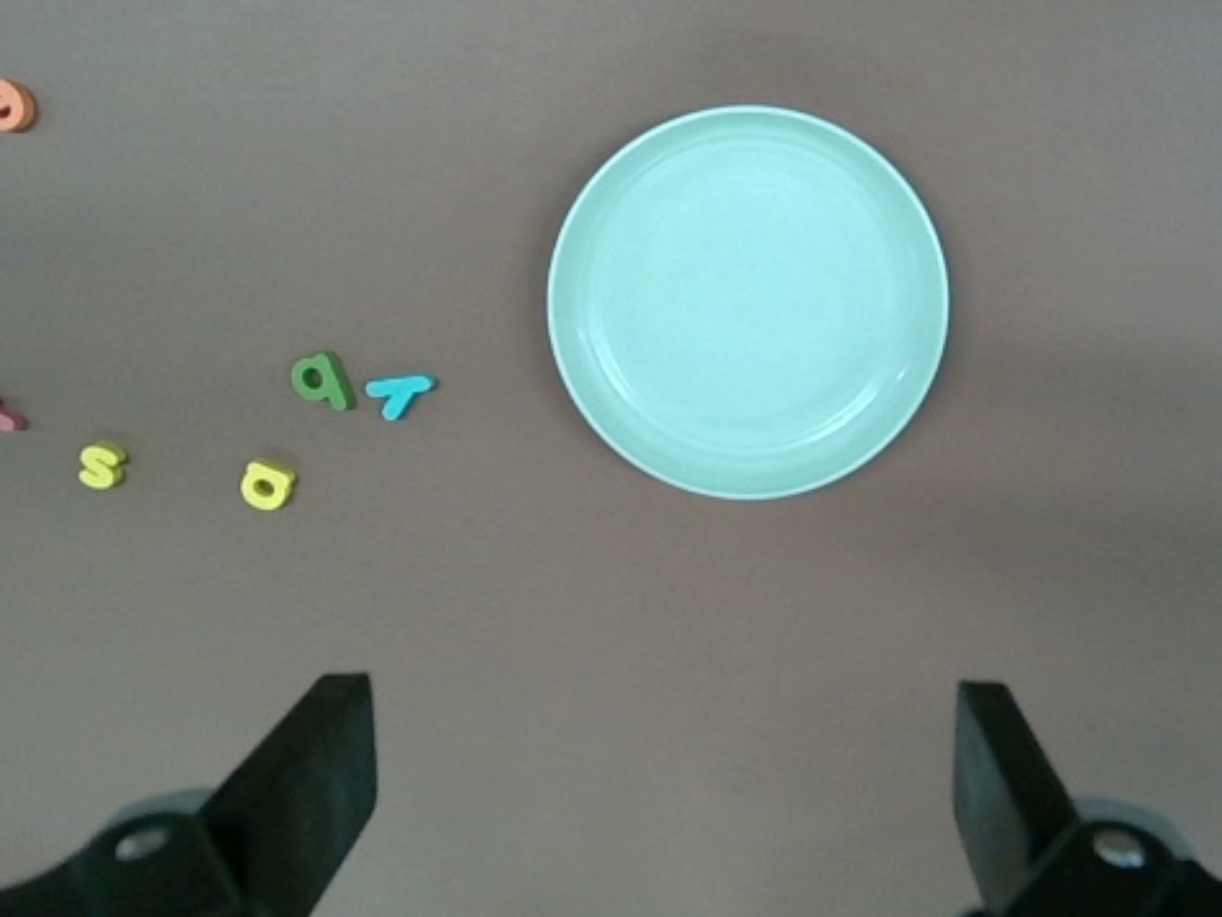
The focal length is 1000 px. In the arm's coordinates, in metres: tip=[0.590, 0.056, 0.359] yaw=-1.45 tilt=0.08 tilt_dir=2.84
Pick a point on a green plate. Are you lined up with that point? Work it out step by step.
Green plate: pixel (746, 300)
Where the gripper would land: (735, 325)
Error right in the image ≈ 0.007 m
Error up in the image ≈ 0.012 m
Image right, in the arm's axes = (cos(yaw), sin(yaw)) = (cos(-1.45), sin(-1.45)) = (0.121, -0.993)
Image up, in the arm's axes = (-sin(yaw), cos(yaw)) = (0.993, 0.121)
Move = error right × image right + error up × image up = 0.007 × (0.121, -0.993) + 0.012 × (0.993, 0.121) = (0.013, -0.005) m
New position = tip + move = (0.590, 0.056) + (0.013, -0.005) = (0.603, 0.051) m
Length of the move = √(0.013² + (-0.005)²) = 0.014 m
Lined up (within 0.02 m)? 0.014 < 0.02, so yes
